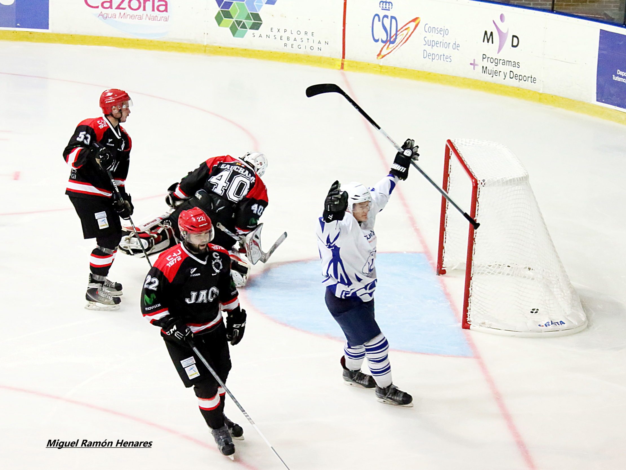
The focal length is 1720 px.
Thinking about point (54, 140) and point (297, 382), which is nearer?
point (297, 382)

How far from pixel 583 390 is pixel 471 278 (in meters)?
1.43

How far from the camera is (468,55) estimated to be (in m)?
22.7

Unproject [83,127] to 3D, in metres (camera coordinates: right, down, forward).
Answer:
(-1.40, -0.66, 10.52)

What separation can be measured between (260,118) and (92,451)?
1237 centimetres

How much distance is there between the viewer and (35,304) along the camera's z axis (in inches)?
430

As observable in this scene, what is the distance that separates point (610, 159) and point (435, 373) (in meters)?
8.67

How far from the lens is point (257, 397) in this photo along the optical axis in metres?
9.04

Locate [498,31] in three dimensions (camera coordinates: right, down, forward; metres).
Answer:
(2.35, -2.58, 21.80)

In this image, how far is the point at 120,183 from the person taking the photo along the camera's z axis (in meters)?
10.8

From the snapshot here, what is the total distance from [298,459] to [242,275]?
3.58m

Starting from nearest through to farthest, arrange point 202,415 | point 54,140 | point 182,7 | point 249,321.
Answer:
1. point 202,415
2. point 249,321
3. point 54,140
4. point 182,7

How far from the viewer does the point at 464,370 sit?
9731mm

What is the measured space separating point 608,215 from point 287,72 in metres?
10.3

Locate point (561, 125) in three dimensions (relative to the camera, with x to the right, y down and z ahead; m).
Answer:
(2.91, -1.28, 20.10)

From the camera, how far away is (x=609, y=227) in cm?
1429

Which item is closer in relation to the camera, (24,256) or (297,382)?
(297,382)

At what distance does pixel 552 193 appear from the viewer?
1588cm

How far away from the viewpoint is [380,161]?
1764cm

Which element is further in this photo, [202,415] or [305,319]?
[305,319]

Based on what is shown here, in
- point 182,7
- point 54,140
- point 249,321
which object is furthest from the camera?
point 182,7

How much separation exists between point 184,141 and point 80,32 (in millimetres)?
9108

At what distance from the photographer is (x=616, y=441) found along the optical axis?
845 centimetres
